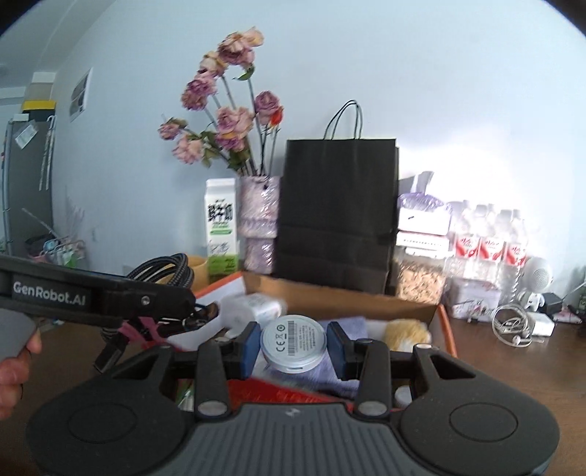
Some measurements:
The surface at x=498, y=326 is how far from the camera?
[A] 389 millimeters [B] 217 millimeters
Answer: A
The surface at x=227, y=90 is how far from the camera?
[A] 690 millimeters [B] 319 millimeters [C] 148 millimeters
Answer: A
Is it more than 1200 millimeters from the camera to the surface at x=387, y=254?
[A] No [B] Yes
Answer: A
